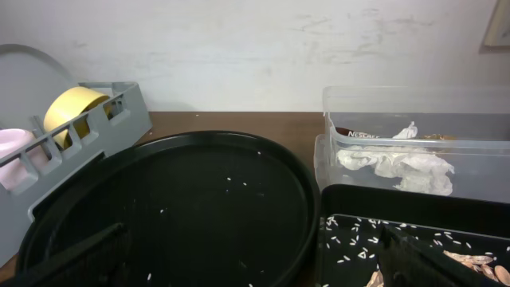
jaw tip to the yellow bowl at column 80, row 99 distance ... 44.7 centimetres
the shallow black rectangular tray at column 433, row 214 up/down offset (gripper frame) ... down by 12.5 centimetres
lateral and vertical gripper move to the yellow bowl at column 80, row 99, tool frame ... left by 28.6 centimetres, down by 3.9 centimetres
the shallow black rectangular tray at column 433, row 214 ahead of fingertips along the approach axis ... 16.1 centimetres
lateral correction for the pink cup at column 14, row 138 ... left
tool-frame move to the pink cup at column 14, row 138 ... left by 31.8 centimetres, down by 6.4 centimetres, forward by 23.8 centimetres
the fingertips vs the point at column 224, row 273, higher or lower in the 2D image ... higher
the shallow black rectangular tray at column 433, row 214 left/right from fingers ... right by 20.4 centimetres
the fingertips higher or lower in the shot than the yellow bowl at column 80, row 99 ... lower
